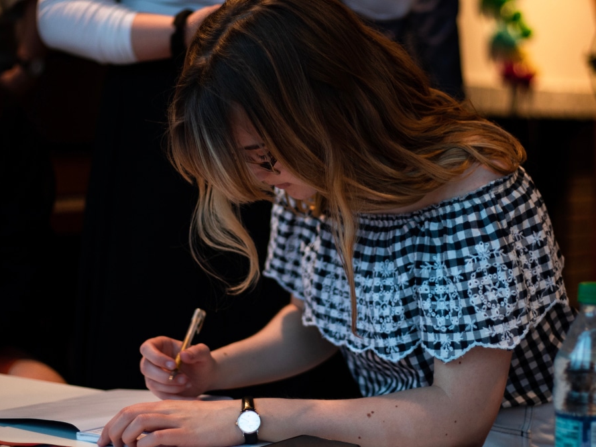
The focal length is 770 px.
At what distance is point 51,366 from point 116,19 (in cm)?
81

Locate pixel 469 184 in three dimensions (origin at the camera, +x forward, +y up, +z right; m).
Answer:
(1.03, 0.05, 0.23)

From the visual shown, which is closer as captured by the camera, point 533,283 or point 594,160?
point 533,283

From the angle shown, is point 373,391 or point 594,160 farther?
point 594,160

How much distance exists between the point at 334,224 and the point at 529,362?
13.7 inches

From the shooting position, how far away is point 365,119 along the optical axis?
3.27 feet

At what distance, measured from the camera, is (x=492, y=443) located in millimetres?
1066

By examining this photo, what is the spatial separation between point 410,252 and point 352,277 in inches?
4.4

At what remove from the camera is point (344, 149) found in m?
0.99

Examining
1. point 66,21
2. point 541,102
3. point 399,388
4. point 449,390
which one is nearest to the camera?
point 449,390

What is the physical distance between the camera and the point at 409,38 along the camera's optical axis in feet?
5.52

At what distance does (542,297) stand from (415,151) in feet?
0.86

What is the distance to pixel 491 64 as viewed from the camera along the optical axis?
3.93 meters

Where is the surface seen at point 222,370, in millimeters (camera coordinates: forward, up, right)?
(1250, -239, -122)

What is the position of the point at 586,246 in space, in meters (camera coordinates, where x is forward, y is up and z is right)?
(4.54, -0.13, 1.70)

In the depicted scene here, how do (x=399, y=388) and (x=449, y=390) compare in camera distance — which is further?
(x=399, y=388)

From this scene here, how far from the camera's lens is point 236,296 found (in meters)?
1.58

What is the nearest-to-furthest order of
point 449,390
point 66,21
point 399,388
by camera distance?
point 449,390
point 399,388
point 66,21

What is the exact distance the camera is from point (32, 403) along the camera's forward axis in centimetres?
113

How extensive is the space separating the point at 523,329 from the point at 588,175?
3.80 metres

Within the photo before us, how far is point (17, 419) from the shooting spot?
3.37ft

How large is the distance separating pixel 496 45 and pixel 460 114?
2.99 metres

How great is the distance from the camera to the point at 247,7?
100 cm
